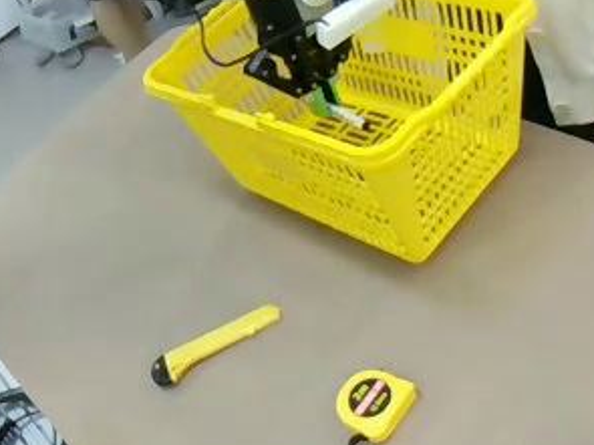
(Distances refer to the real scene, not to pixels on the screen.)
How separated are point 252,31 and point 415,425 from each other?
49.2 cm

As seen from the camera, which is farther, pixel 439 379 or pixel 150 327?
pixel 150 327

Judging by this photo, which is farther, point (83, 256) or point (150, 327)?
point (83, 256)

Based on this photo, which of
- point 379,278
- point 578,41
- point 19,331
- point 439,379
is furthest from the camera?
point 19,331

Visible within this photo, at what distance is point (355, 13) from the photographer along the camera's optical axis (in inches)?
22.75

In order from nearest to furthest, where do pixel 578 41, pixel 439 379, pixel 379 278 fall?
pixel 439 379 → pixel 379 278 → pixel 578 41

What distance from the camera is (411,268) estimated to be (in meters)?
0.717

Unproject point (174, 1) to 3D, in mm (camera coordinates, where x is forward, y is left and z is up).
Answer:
(3451, 603, 1088)

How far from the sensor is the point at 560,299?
0.633 m

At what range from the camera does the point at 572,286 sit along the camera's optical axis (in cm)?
63.7

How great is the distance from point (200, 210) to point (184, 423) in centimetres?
29.5

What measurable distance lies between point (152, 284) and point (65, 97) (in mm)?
2662

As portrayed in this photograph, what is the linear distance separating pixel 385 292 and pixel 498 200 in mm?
154

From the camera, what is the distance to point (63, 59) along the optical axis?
11.716 feet

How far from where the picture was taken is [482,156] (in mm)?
692

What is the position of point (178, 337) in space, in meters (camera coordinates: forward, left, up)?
(0.766, 0.127, -0.121)

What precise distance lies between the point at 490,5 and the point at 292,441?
45.0 centimetres

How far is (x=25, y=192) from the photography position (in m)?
1.079

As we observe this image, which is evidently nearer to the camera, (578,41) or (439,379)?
(439,379)

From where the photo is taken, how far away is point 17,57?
3.875m

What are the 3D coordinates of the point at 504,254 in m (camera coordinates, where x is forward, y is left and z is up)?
(0.688, -0.200, -0.029)

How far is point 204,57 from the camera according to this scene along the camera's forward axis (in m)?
0.814

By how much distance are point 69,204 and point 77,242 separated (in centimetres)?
9.1
